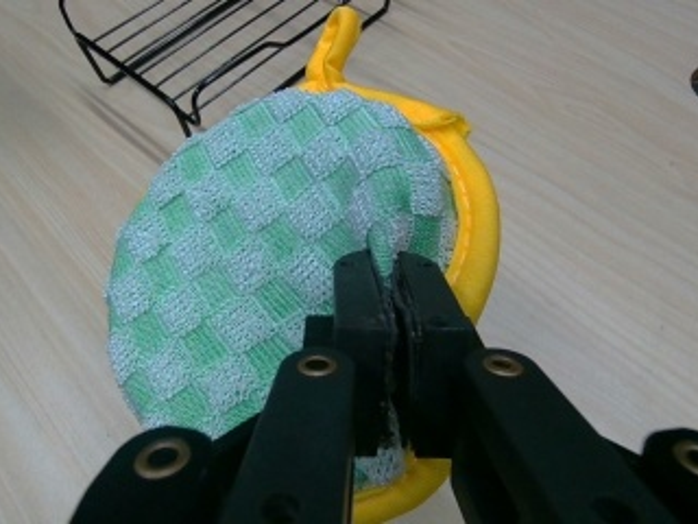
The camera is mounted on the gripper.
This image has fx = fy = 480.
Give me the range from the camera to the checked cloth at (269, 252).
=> 9.7 centimetres
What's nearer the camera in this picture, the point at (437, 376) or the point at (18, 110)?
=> the point at (437, 376)
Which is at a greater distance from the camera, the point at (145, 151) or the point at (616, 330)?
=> the point at (145, 151)
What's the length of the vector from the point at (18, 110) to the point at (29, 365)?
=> 20.3 centimetres
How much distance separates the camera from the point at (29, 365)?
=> 24.4 centimetres
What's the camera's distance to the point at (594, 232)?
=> 27.1 centimetres
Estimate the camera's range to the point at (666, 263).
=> 26.0 centimetres
